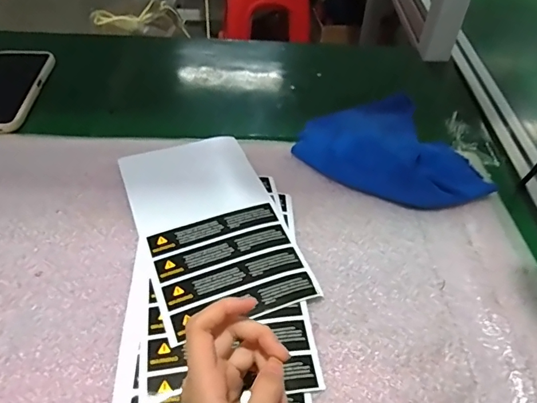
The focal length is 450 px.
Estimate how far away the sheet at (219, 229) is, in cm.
42.5
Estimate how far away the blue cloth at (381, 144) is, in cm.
48.8
